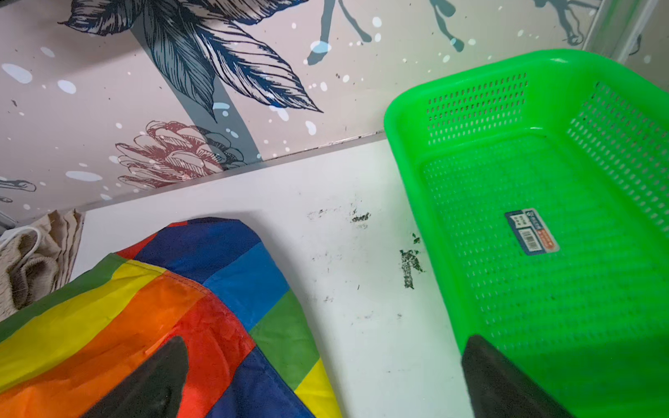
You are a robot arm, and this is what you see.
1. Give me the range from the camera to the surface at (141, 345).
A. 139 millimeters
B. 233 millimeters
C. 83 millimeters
B
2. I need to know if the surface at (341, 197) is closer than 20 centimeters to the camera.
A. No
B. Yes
A
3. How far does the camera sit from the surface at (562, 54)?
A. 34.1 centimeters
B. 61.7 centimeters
A
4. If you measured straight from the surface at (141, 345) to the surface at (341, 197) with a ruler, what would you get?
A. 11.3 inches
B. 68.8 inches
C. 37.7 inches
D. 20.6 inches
A
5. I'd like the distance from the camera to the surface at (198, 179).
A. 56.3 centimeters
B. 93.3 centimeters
A
